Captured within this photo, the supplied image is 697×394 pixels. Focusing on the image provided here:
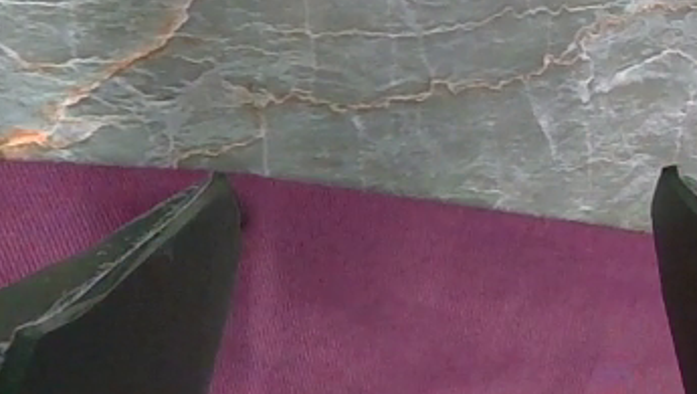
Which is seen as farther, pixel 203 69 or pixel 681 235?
pixel 203 69

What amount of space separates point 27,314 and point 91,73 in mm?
63

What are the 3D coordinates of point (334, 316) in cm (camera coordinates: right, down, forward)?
(-0.2, 2.2, 17.1)

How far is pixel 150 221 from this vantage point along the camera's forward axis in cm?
12.5

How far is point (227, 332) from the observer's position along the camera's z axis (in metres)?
0.165

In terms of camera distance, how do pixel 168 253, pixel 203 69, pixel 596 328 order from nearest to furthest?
1. pixel 168 253
2. pixel 203 69
3. pixel 596 328

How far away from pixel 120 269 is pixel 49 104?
0.170ft

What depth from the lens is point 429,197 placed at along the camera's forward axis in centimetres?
17.3

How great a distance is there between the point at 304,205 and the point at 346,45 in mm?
30

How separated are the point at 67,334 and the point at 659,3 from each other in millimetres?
143

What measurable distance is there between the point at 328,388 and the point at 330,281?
0.021 m

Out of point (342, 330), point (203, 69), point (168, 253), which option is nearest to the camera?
point (168, 253)

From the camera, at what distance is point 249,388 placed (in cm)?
16.9

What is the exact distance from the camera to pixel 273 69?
0.157 metres

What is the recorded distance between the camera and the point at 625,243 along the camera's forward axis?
0.630 ft

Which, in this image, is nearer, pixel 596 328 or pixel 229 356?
pixel 229 356

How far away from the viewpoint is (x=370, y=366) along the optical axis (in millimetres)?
177

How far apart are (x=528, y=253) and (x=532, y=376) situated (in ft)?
0.091

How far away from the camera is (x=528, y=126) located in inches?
6.97

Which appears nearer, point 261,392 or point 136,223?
point 136,223

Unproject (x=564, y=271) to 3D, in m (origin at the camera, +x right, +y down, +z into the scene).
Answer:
(0.047, 0.016, 0.188)

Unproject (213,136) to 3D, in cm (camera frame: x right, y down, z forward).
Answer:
(-2.3, -1.1, 15.6)

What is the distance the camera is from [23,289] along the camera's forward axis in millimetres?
102
